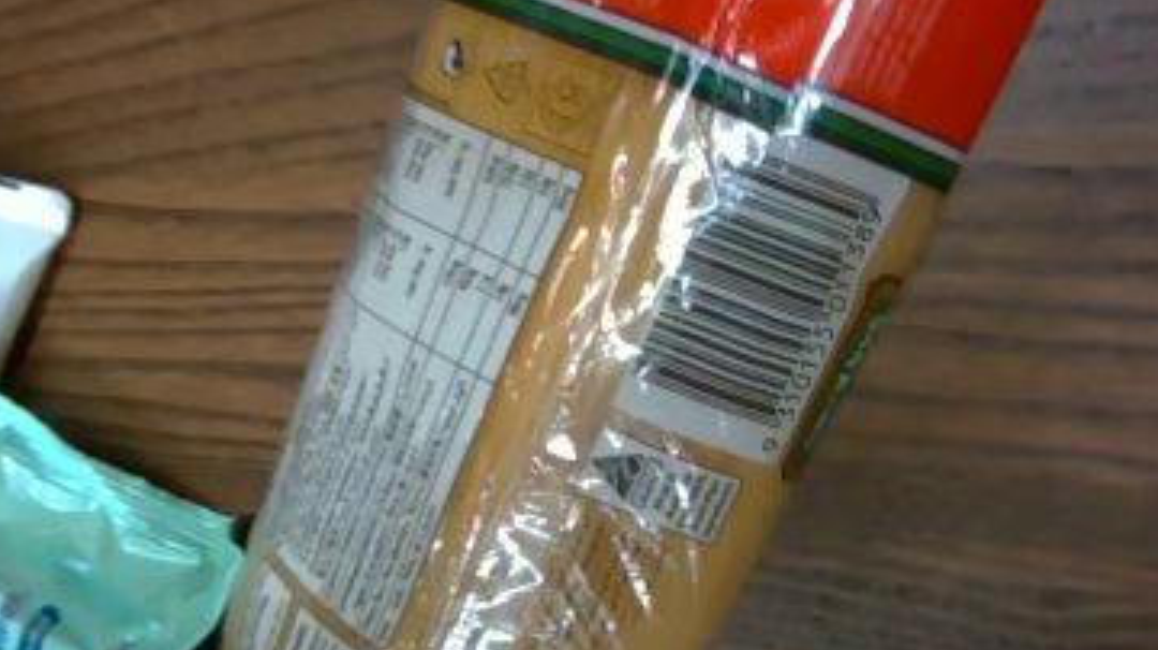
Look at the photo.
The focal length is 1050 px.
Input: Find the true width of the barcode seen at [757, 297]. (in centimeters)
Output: 2.5 cm
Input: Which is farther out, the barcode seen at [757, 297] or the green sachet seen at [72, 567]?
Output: the green sachet
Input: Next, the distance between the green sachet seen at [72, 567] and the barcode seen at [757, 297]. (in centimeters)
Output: 14.5 cm
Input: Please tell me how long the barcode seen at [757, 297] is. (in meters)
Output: 0.035 m
